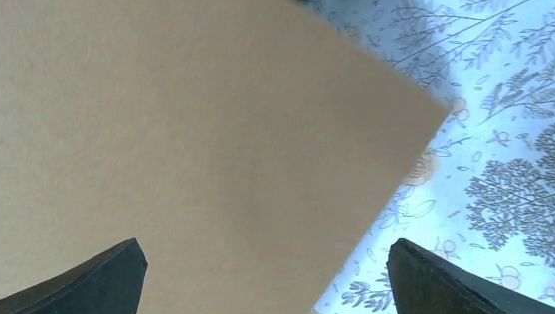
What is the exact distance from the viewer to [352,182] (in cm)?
26.1

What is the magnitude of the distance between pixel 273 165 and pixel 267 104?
36 millimetres

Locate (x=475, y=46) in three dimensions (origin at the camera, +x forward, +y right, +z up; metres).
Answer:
(0.292, 0.130, 0.072)

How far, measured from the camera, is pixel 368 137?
0.822 feet

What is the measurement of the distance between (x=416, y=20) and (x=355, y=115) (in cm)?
12.3

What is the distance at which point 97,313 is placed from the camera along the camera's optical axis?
10.3 cm

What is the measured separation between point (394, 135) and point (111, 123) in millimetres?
156

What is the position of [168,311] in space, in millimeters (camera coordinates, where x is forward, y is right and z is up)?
(265, -70, -99)

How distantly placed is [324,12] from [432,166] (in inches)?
6.43

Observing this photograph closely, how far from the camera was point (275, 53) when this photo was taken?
215 mm

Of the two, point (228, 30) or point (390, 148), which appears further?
point (390, 148)

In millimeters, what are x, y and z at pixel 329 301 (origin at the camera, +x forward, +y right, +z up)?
(368, 46, -127)

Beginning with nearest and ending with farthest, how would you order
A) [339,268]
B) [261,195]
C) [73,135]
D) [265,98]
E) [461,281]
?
[461,281], [73,135], [265,98], [261,195], [339,268]

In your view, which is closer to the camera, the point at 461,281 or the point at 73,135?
the point at 461,281

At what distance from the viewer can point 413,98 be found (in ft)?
0.82

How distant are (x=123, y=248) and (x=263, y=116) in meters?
0.12

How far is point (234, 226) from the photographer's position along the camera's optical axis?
0.25m

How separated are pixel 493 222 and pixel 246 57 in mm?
192

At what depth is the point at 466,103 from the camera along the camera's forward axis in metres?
0.29

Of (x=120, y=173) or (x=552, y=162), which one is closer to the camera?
(x=120, y=173)

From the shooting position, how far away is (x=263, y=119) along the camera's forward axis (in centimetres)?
22.9

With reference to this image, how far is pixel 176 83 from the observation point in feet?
0.68

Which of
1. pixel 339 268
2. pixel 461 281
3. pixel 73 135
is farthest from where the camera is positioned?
pixel 339 268
